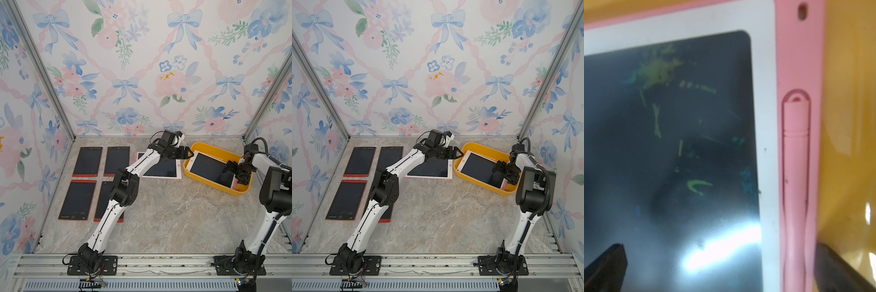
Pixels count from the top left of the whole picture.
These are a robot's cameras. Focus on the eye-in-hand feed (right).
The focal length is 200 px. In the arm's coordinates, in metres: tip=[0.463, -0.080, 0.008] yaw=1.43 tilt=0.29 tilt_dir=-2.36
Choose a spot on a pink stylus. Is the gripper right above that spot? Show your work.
Pink stylus: at (795, 179)
Spot straight below the gripper: (723, 255)
Error right in the image: about 0.027 m
Error up in the image: about 0.041 m
Image right, in the arm's axes = (cos(yaw), sin(yaw)) = (cos(1.43), sin(1.43)) = (0.140, 0.990)
Image up, in the arm's axes = (-sin(yaw), cos(yaw)) = (-0.990, 0.140)
Move = error right * image right + error up * image up = 0.027 * (0.140, 0.990) + 0.041 * (-0.990, 0.140) = (-0.037, 0.032) m
New position = tip + move = (0.463, -0.080) + (-0.037, 0.032) = (0.426, -0.048) m
Length of the move = sqrt((-0.037)^2 + 0.032^2) = 0.049 m
Lined up (within 0.02 m)? 0.049 >= 0.02, so no
